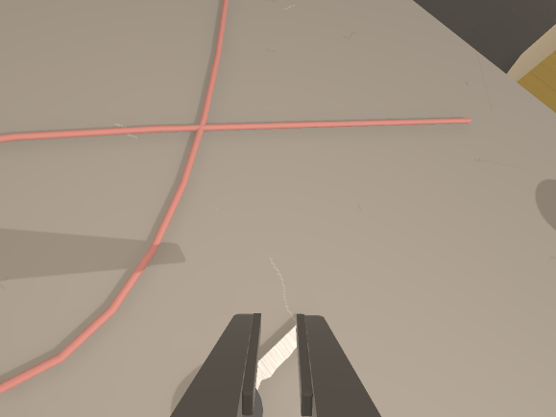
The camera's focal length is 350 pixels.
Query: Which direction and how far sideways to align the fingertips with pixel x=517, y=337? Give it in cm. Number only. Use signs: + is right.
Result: 11
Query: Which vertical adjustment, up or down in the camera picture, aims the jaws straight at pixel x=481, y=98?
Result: up
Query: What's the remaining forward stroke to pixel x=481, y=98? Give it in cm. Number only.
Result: 14
